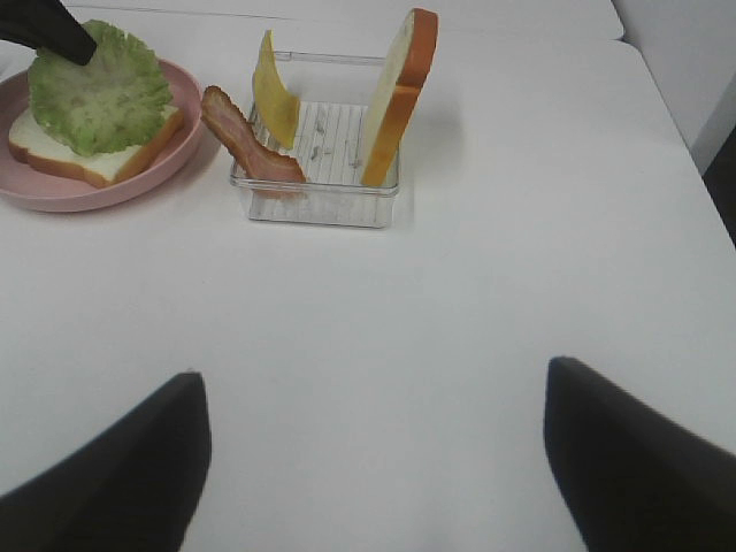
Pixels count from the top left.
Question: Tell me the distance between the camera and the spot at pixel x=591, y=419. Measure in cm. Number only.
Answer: 9.9

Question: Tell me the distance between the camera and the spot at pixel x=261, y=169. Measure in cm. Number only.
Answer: 45.5

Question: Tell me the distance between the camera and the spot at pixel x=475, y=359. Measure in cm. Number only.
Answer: 39.7

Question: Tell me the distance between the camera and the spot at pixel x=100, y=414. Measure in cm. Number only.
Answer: 36.6

